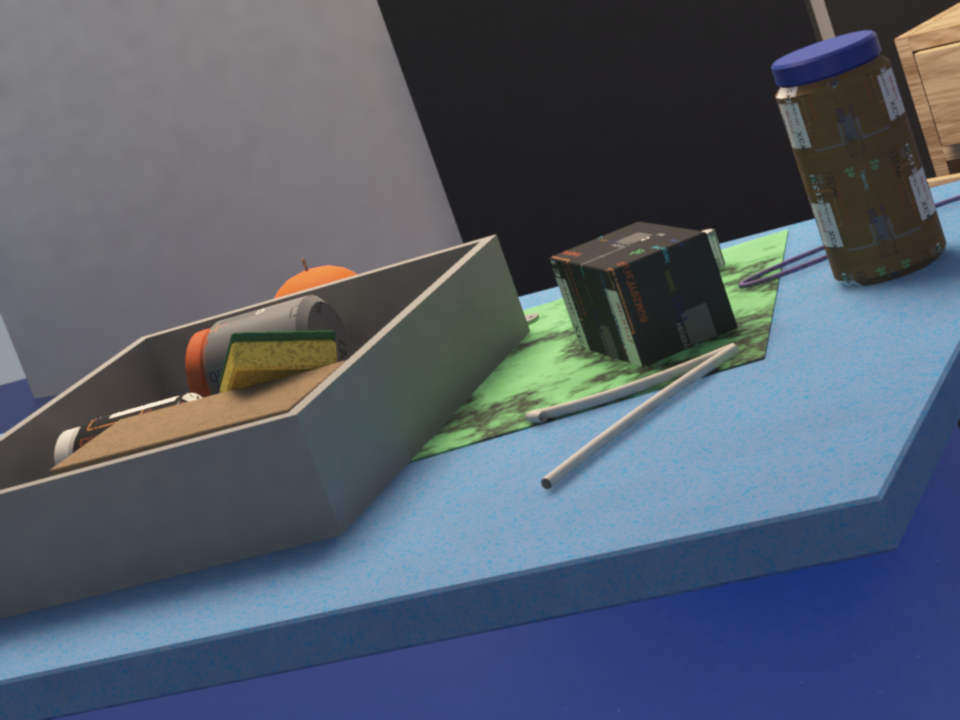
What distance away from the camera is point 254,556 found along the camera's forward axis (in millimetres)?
1381

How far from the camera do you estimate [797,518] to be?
1122mm

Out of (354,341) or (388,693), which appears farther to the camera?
(388,693)

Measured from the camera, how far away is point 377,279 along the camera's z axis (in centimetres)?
173.6

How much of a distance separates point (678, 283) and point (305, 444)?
0.285 m

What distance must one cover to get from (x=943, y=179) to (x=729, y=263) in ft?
3.409

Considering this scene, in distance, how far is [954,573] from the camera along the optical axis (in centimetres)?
302.3

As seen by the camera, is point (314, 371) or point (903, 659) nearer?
point (314, 371)

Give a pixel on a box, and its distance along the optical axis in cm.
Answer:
(644,292), 149.2 cm

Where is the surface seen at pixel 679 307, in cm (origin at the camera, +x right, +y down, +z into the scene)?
(12.5, -3.3, 150.0)

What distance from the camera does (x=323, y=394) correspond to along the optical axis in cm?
138.3

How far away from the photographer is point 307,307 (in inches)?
65.55

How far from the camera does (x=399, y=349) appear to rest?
1.500m

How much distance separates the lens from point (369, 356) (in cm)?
145.5

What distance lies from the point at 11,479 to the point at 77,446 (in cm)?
4.9

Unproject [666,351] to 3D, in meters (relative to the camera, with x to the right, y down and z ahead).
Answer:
(0.117, -0.005, 1.501)

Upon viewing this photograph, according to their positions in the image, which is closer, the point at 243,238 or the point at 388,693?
the point at 388,693
